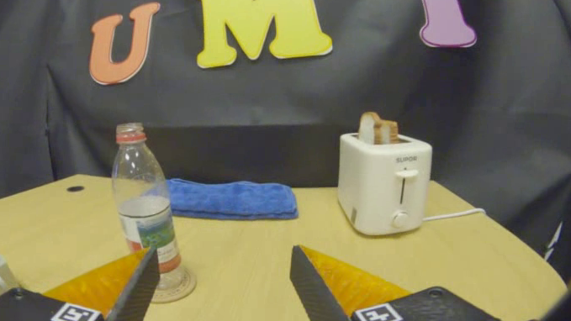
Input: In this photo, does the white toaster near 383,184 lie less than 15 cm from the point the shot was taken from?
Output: no
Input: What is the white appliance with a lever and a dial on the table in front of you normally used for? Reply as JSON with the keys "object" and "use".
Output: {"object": "toaster", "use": "toasting slices of bread"}
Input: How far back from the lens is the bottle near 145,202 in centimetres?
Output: 24.0 cm
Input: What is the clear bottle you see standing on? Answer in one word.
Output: Table
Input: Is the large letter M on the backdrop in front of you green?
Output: No, the M is yellow.
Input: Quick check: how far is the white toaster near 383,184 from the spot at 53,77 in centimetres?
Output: 133.5 cm
